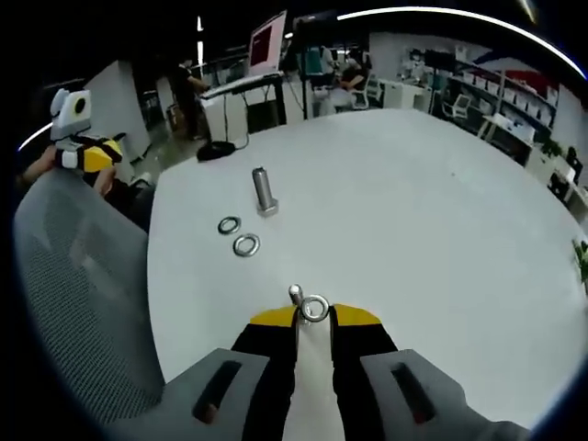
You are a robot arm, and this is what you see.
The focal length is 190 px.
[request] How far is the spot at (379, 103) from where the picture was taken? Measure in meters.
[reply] Its depth is about 2.953 m.
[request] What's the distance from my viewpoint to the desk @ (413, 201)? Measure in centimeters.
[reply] Roughly 27.7 cm from the viewpoint.
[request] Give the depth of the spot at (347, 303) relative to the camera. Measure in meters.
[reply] About 0.175 m from the camera.
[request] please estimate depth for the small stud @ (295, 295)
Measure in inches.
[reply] It's about 5.0 in away.
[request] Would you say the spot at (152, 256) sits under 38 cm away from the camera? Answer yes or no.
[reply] yes
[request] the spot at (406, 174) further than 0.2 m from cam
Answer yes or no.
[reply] yes
